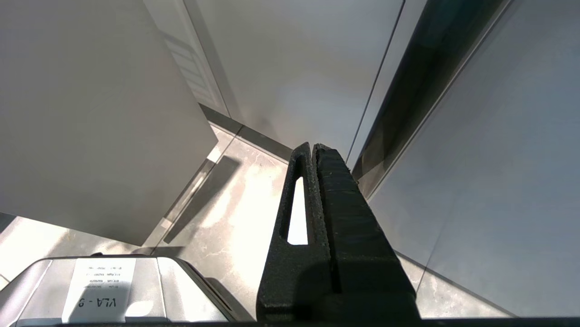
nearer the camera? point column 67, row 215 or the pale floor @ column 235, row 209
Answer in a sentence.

Out of point column 67, row 215 and the pale floor @ column 235, row 209, closest to the camera is point column 67, row 215.

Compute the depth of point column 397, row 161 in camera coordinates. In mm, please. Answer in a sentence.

From where the picture was taken, point column 397, row 161 is about 381 millimetres away.

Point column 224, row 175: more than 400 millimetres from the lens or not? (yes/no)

Yes

